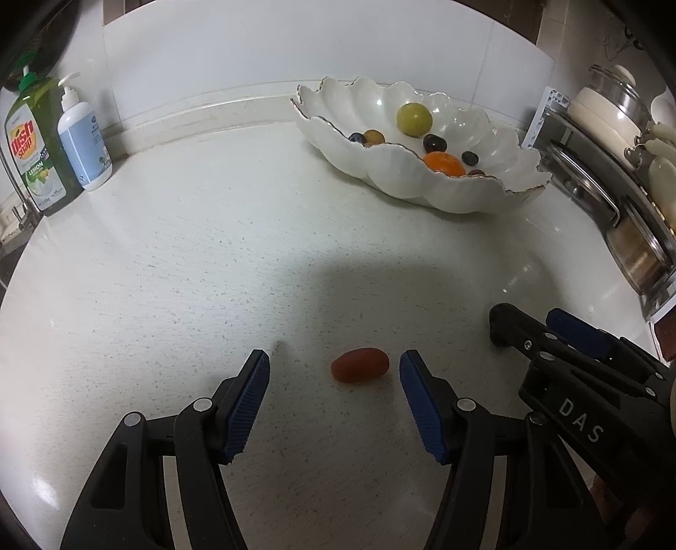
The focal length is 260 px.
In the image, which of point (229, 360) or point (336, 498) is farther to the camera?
point (229, 360)

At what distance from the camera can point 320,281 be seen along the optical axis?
16.8 cm

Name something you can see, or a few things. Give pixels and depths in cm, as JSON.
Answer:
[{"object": "counter", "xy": [211, 262], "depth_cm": 17.0}, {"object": "red tomato", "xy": [359, 364], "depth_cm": 12.6}]

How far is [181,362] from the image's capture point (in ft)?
0.422

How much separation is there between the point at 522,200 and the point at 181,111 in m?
0.436

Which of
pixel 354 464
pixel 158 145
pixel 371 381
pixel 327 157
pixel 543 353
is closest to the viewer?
pixel 543 353

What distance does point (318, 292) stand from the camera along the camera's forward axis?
162mm

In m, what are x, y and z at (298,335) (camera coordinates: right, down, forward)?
(-0.021, 0.028, 0.145)

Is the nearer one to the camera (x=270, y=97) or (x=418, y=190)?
(x=418, y=190)

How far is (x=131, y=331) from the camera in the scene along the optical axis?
0.134 m

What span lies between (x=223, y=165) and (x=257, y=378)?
24.4 cm

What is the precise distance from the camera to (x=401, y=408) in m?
0.125

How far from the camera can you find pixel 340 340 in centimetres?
14.6

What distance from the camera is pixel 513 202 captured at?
166mm

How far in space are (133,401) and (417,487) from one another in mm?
167

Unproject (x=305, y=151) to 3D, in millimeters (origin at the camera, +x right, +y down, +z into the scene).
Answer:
(-34, -155, 267)

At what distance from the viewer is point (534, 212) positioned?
0.253 m

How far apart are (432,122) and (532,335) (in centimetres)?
30.2
